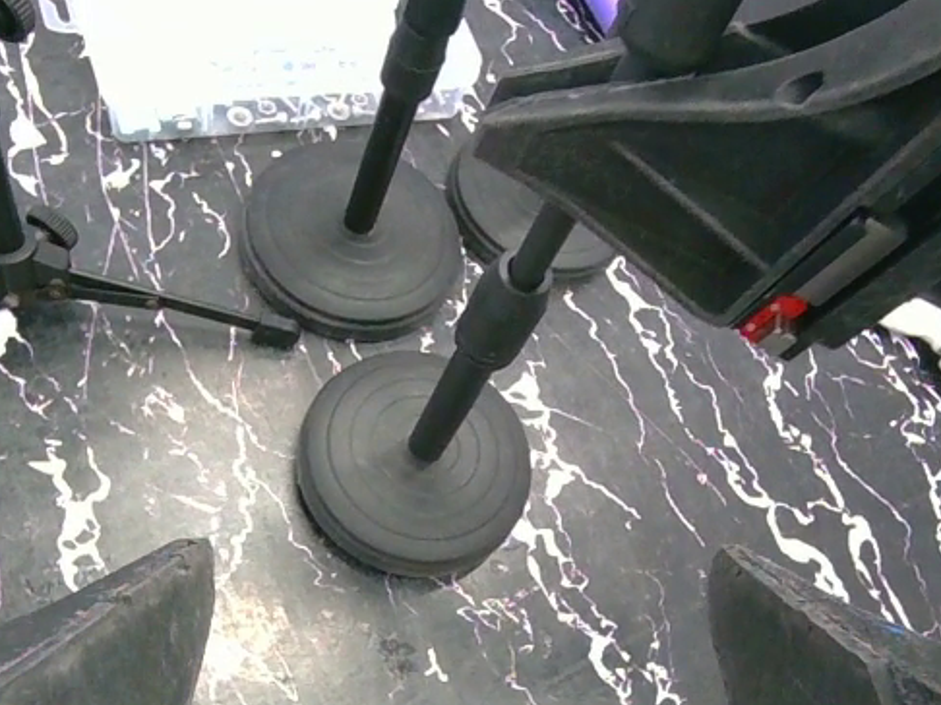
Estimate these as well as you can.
forward distance from the fingertips along the tool axis to the black clip stand at pixel <22, 275> = 0.198 m
L/R of the black clip stand at pixel <22, 275> w.r.t. gripper = left
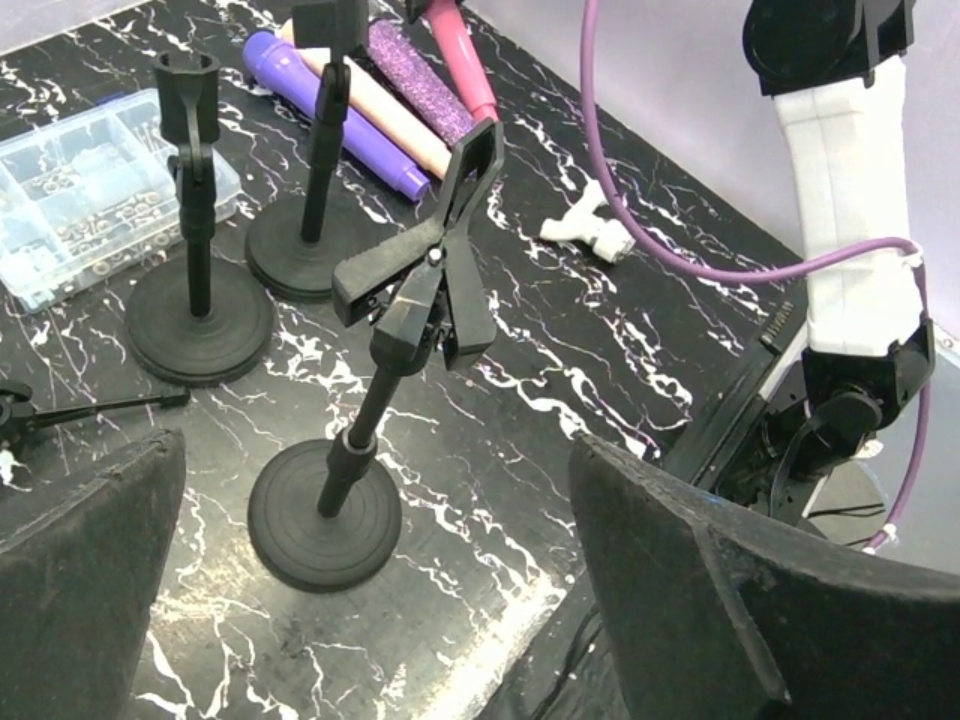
forward distance from the fingertips along the tool axis to the black clip stand at pixel <323, 513> = 0.126 m
L/R of the black clip stand at pixel <323, 513> w.r.t. gripper = left
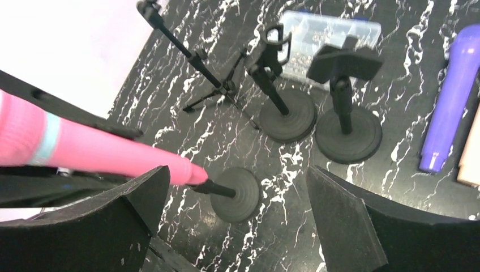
forward distance from the fingertips along the tool axis to the black clip stand at pixel <348, 127> = 0.181 m
L/R of the plain purple microphone at pixel <464, 59> w.r.t. gripper = right
